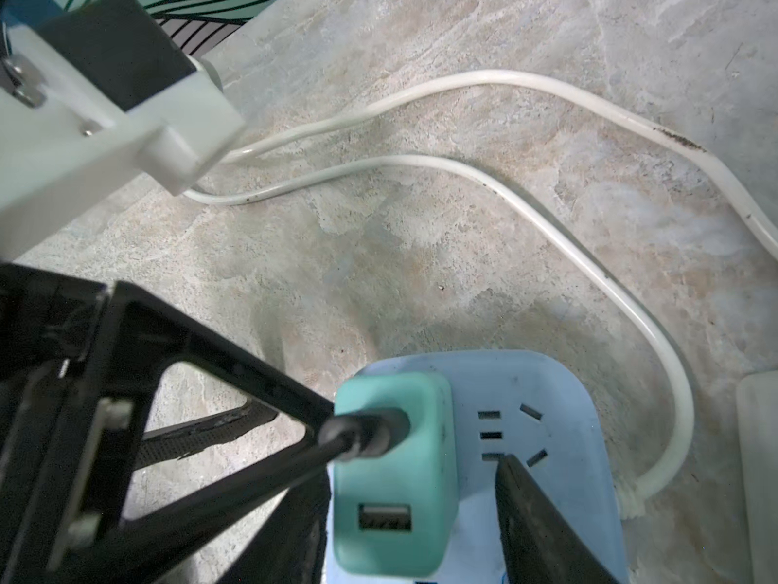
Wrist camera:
Centering the claw on the light blue power strip at (x=562, y=399) means moving it 52 mm to the right and 7 mm up.
Counting only the direction the gripper points, the light blue power strip at (x=562, y=399) is ahead of the jaw tips by 21 mm.
